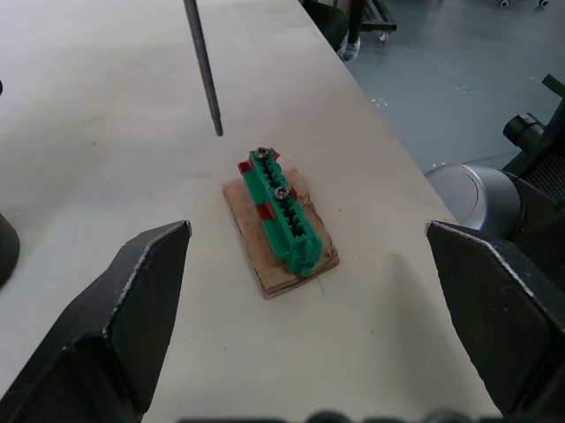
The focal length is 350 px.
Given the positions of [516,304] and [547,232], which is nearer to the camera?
[516,304]

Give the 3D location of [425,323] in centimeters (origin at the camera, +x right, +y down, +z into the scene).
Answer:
(4.5, 3.5, 10.7)

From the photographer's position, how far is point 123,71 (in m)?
0.208

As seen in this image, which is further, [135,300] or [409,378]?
[409,378]

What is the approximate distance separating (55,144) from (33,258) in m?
0.066

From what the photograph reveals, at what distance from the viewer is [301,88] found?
20.0 cm

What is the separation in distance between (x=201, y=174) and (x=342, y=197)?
6.0cm

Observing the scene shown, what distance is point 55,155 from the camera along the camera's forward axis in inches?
6.15

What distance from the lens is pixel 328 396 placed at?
0.093 m

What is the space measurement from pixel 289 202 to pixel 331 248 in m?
0.021

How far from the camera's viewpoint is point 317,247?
10.7cm

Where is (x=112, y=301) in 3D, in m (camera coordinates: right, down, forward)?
(-0.029, 0.016, 0.060)

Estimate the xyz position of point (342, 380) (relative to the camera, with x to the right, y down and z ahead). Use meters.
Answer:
(0.017, 0.047, 0.096)

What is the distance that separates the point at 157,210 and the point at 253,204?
0.038 meters

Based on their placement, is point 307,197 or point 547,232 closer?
point 307,197

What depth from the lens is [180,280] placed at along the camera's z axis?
0.302ft

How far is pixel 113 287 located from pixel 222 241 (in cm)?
6.4

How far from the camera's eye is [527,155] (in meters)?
0.468

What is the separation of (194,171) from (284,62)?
11.3 cm

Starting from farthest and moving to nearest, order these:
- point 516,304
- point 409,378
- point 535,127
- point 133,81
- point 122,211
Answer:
point 535,127
point 133,81
point 122,211
point 409,378
point 516,304

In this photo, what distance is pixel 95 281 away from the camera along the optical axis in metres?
0.066

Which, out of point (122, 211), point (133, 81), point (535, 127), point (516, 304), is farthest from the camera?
point (535, 127)

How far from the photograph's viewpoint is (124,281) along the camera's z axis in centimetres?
6.5
